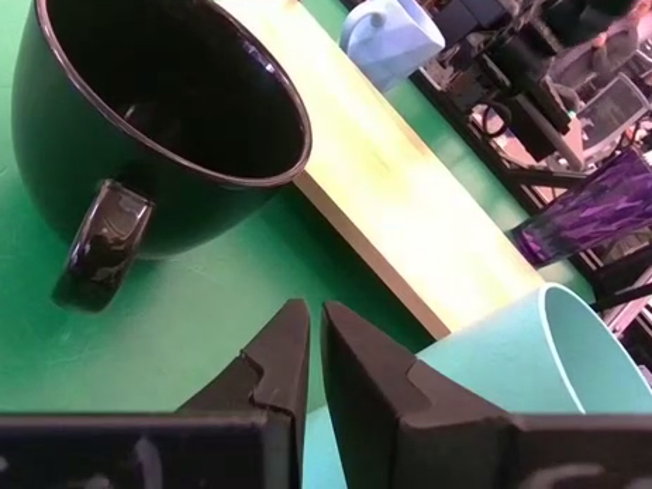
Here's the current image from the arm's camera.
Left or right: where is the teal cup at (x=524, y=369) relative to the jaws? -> Going by the photo, right.
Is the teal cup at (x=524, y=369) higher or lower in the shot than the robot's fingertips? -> The teal cup at (x=524, y=369) is lower in the shot.
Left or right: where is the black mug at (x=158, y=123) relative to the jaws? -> Going by the photo, left.
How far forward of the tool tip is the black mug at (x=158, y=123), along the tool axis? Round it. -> 14 centimeters ahead.
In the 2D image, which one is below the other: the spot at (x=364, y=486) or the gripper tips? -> The spot at (x=364, y=486) appears below the gripper tips in the 2D image.
